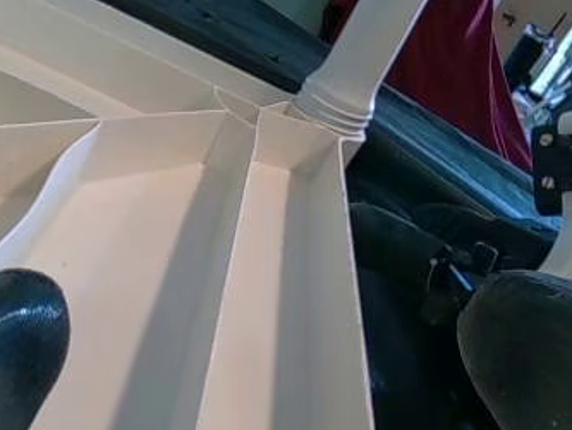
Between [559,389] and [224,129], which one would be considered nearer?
[559,389]

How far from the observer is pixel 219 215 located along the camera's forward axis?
31.0 centimetres

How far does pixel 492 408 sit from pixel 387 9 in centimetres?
36.5

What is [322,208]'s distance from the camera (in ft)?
1.11

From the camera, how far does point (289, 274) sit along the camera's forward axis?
0.960 ft

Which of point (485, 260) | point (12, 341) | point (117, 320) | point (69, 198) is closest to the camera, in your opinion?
point (12, 341)

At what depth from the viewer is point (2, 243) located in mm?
199

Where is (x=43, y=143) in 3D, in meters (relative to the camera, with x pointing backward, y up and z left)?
(-0.250, 0.026, 0.088)

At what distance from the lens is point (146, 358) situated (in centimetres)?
20.7

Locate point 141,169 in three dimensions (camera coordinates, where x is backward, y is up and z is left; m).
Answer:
(-0.322, 0.021, 0.067)

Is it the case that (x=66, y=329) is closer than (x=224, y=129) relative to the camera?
Yes

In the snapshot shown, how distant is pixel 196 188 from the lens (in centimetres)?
33.4

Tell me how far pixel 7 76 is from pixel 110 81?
0.11 meters

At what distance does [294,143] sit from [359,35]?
8.8cm

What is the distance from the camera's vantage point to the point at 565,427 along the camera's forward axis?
0.08m

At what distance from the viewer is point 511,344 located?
0.311 feet

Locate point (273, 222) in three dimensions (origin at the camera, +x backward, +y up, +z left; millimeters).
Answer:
(-332, -4, 6)

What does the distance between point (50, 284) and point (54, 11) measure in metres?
0.33

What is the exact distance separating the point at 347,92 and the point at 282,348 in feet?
0.74

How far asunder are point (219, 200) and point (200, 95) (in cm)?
9.7

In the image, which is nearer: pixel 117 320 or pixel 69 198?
pixel 117 320

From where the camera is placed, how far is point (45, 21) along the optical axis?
384 mm

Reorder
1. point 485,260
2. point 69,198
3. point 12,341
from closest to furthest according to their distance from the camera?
point 12,341
point 69,198
point 485,260
